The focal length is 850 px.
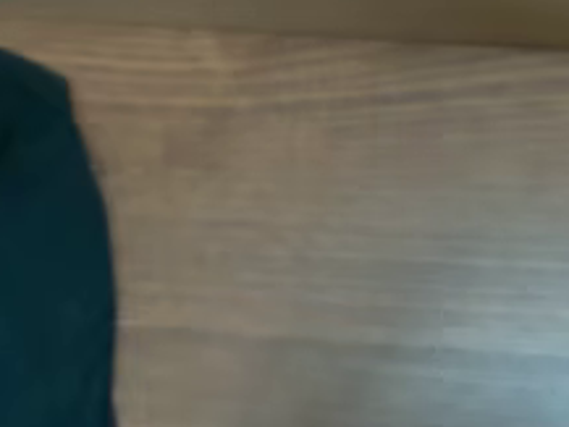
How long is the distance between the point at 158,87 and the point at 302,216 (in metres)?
0.108

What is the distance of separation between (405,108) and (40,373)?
0.735ft

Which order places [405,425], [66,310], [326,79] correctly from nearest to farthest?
1. [405,425]
2. [66,310]
3. [326,79]

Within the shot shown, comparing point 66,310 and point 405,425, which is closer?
point 405,425

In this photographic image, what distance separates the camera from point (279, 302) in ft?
1.383

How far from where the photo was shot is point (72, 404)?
0.405 meters

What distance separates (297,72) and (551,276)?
0.171m

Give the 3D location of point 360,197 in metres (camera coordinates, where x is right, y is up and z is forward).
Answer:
(0.040, 0.008, 0.435)

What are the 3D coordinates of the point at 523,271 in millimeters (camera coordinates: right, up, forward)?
(118, -29, 411)

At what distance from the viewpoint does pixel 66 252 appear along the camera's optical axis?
43.1 centimetres

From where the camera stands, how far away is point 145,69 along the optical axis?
0.474 meters

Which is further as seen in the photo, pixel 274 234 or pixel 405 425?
pixel 274 234

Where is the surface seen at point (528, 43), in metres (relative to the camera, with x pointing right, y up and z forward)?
(0.127, 0.088, 0.439)

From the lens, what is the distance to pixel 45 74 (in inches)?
18.61

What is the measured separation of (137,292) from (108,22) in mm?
150

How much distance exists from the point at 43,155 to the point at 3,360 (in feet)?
0.350

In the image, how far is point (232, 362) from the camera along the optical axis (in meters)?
0.415

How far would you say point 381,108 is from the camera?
17.68 inches

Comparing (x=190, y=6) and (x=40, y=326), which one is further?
(x=190, y=6)

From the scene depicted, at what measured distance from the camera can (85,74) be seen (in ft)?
1.569

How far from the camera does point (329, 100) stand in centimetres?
45.4

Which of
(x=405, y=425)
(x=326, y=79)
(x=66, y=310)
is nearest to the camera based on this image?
(x=405, y=425)

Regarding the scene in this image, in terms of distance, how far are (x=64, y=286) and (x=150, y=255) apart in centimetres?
4.4
